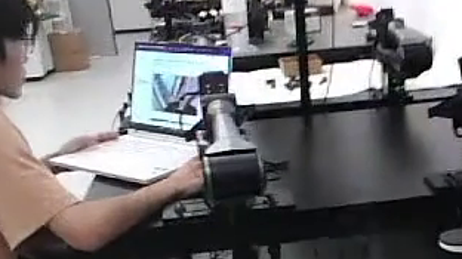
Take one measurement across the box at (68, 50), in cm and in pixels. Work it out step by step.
Actual size ≈ 30.3 cm
Edges: (52, 54), (87, 47)
Size in the image = √((87 − 52)² + (54 − 47)²) = 36 px
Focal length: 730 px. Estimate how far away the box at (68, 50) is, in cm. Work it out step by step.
Depth = focal length × actual size ÷ size in the image = 730 × 30.3 ÷ 36 = 614.4 cm
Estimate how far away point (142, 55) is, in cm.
189.4
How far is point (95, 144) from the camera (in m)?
1.88
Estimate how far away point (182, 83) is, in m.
1.83
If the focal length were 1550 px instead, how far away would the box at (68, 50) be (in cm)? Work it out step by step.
Depth = focal length × actual size ÷ size in the image = 1550 × 30.3 ÷ 36 = 1304.6 cm
